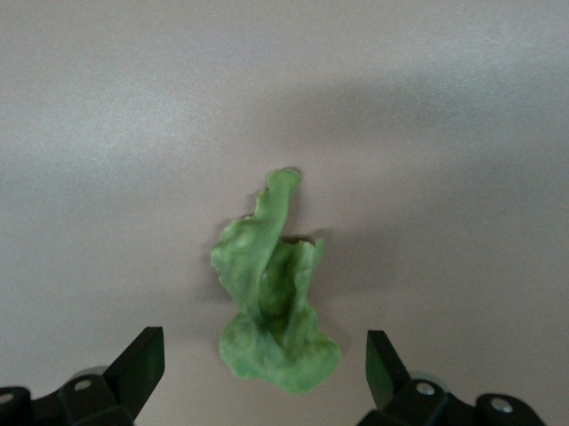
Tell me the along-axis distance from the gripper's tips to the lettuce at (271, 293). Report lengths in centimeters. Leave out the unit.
2.2
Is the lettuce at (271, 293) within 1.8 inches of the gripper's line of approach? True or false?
true
